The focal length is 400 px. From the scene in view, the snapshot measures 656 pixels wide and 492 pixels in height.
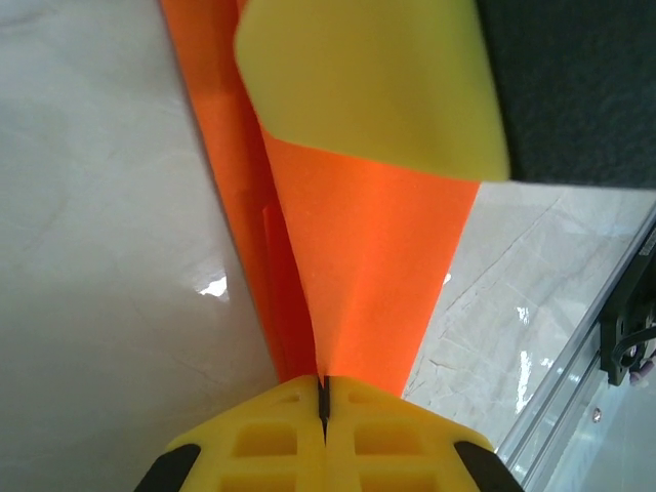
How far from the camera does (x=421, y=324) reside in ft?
0.416

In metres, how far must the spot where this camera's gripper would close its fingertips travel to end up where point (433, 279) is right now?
0.054

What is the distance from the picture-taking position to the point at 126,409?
73 millimetres

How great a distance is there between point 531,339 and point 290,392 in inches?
6.28

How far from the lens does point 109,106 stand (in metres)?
0.065

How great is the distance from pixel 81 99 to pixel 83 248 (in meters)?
0.023

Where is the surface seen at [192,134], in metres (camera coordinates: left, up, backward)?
(0.024, 0.021, -0.074)

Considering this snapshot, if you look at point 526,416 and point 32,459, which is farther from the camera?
point 526,416

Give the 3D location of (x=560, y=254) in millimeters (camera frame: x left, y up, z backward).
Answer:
(-122, -4, -205)

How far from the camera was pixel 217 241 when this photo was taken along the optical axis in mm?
81

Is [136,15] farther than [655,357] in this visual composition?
No

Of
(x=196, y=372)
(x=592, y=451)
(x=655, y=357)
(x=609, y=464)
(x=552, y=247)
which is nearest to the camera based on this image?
(x=196, y=372)

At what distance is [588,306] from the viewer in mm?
249

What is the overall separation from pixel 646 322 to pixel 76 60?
393mm

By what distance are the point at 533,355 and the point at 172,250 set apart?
7.50 inches

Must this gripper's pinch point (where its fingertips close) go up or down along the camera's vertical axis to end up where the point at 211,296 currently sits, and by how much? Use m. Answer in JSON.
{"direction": "up", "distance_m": 0.025}

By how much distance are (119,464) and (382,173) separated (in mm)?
85

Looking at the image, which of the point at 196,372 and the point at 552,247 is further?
the point at 552,247

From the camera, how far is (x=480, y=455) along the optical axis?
59mm

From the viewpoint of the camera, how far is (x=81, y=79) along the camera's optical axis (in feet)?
0.203

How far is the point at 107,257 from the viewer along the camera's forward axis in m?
0.068

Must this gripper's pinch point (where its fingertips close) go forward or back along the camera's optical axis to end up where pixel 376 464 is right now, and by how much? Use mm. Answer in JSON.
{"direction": "back", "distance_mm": 35}

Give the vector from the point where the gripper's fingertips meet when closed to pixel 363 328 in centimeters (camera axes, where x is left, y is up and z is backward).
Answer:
(-1.0, 1.3, -1.7)

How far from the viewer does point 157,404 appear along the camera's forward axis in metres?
0.077

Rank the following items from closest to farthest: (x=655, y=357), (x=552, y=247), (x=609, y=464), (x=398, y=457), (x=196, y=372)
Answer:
(x=398, y=457) < (x=196, y=372) < (x=552, y=247) < (x=609, y=464) < (x=655, y=357)

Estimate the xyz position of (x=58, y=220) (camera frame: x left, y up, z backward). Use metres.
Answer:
(0.041, 0.004, -0.062)
